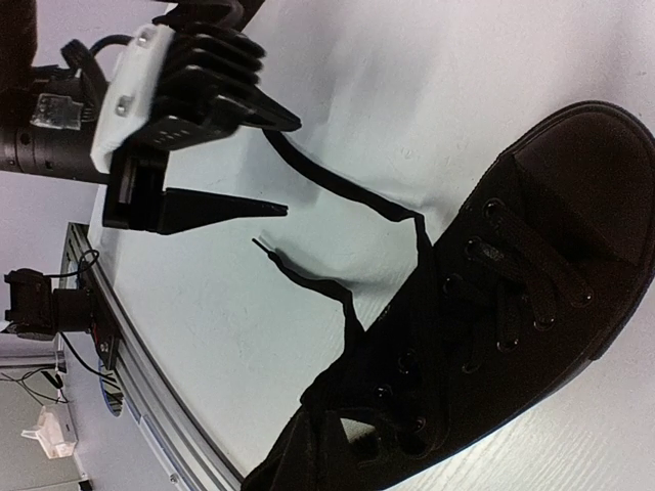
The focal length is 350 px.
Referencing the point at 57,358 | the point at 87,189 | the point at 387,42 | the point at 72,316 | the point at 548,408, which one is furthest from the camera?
the point at 57,358

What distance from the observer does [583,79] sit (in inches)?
5.13

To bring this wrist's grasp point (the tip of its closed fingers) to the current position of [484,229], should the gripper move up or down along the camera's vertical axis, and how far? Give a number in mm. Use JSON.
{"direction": "up", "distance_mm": 57}

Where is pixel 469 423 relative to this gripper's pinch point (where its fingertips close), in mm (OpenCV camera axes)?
(58, 21, 28)

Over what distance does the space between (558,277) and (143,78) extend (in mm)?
148

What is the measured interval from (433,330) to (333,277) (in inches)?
3.85

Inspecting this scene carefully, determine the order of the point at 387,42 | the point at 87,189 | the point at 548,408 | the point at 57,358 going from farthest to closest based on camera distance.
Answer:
the point at 57,358, the point at 87,189, the point at 387,42, the point at 548,408

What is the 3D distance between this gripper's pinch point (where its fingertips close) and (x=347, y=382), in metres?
0.04

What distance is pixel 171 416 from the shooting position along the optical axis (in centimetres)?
30.9

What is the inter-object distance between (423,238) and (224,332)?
7.44 inches

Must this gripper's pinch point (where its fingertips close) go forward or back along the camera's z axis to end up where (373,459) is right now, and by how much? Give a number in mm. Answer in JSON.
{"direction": "forward", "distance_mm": 31}

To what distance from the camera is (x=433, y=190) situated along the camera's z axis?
18.0 cm

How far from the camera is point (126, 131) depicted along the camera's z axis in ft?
0.32

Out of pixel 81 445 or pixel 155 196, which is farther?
pixel 81 445

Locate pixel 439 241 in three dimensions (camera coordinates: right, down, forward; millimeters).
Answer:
(50, -2, 142)

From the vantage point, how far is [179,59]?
0.08m

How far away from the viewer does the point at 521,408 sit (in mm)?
116

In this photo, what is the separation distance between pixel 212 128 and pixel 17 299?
1.371 feet

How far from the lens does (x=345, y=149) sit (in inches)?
8.54

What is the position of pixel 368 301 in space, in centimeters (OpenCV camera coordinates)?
(2.8, 3.1, 19.9)

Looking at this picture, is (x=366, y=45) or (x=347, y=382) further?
(x=366, y=45)

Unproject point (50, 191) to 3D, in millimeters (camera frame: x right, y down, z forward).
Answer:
(-464, -94, 480)

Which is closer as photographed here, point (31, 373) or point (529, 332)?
point (529, 332)

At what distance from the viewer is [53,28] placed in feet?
1.17

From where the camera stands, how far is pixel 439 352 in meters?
0.12

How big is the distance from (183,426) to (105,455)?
32.9 centimetres

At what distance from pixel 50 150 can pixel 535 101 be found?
0.804 feet
